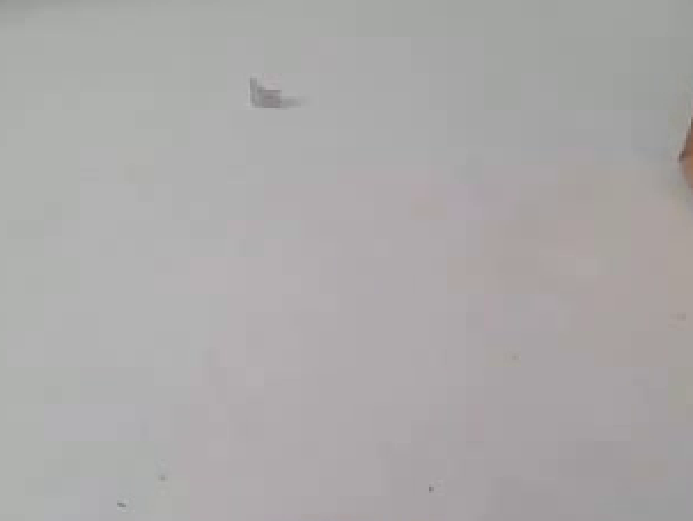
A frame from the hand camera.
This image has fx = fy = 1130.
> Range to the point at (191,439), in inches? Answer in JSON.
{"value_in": 13.4}
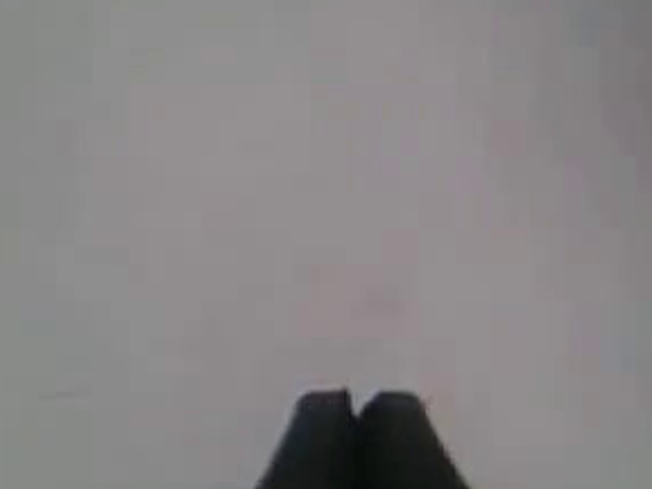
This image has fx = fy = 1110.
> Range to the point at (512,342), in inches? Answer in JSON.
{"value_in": 8.5}
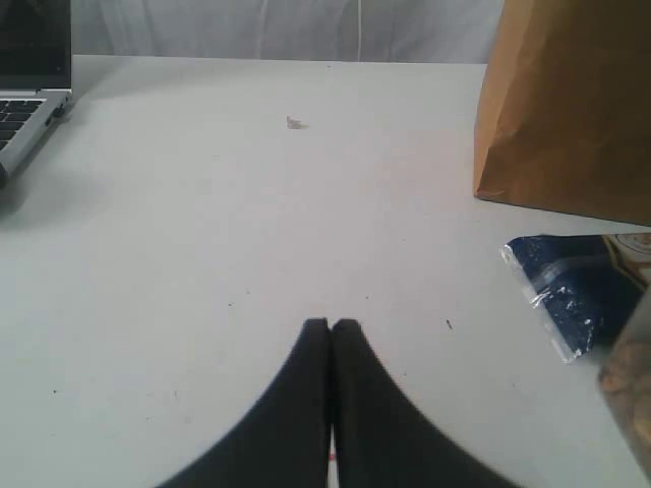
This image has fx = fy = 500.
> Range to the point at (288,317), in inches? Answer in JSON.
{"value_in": 12.3}
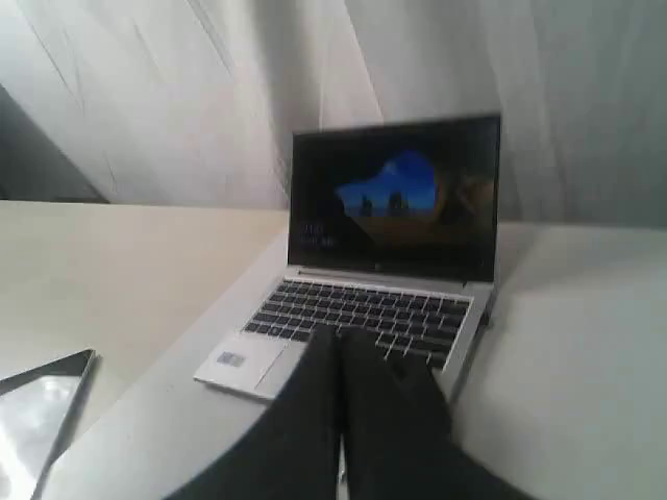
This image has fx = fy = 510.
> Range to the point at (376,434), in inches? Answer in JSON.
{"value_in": 2.9}
